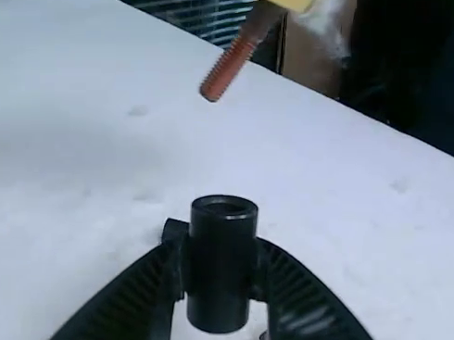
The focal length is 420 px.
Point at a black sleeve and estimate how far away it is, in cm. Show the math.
Position in the image: (222, 260)
Endpoints: (217, 334), (224, 196)
Apparent size = sqrt((224 - 217)^2 + (334 - 196)^2) = 138 px
Real size ≈ 4.2 cm
Depth = focal length * real size / apparent size = 420 * 4.2 / 138 = 12.8 cm
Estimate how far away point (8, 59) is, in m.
0.431
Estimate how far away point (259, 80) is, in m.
0.500
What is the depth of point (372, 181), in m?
0.363
